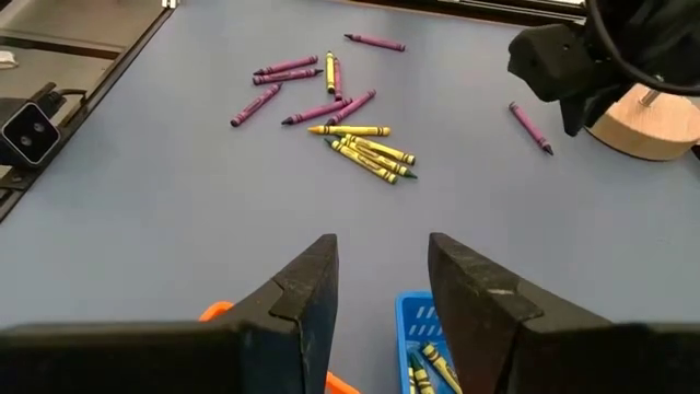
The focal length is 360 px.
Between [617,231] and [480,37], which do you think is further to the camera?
[480,37]

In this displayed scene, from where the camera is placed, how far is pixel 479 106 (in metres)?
0.46

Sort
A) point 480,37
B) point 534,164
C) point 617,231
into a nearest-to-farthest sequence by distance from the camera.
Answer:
point 617,231 < point 534,164 < point 480,37

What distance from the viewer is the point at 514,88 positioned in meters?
0.49

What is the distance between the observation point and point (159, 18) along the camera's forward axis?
51.4cm

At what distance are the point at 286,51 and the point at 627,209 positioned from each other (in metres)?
0.45

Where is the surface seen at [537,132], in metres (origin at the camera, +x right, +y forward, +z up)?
(0.226, 0.423, 0.075)

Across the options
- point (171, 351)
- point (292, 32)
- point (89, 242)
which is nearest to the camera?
point (171, 351)

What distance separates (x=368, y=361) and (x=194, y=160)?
249 millimetres

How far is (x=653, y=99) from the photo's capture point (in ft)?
1.42

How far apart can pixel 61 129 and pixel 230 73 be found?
0.19m

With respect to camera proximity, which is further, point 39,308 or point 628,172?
point 628,172

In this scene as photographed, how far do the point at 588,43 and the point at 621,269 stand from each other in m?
0.20

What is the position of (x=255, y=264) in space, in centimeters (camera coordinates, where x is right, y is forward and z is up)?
(-7.6, 29.3, -5.6)

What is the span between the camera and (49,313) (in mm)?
254

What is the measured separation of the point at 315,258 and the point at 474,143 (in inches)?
14.41

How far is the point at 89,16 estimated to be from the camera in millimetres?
1972

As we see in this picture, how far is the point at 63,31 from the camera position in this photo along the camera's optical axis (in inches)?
73.46

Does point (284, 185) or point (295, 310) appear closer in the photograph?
point (295, 310)

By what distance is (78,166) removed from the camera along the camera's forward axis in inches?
13.22

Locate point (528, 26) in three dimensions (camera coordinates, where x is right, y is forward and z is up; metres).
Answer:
(0.316, 0.618, 0.295)

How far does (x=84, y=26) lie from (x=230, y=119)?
215.5 centimetres

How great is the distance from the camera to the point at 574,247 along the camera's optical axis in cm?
33.5
